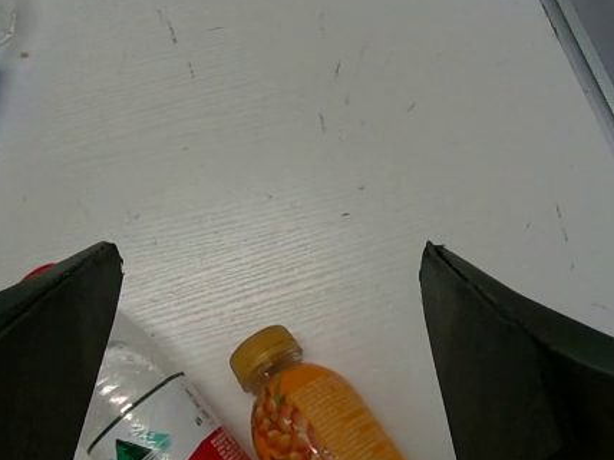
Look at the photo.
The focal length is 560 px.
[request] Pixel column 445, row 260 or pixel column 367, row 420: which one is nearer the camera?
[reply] Pixel column 445, row 260 is closer.
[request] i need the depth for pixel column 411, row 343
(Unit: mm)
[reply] Around 355mm.
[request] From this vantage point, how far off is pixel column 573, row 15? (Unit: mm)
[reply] It's 429mm away.
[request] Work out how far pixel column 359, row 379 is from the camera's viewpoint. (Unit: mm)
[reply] Maybe 349mm.
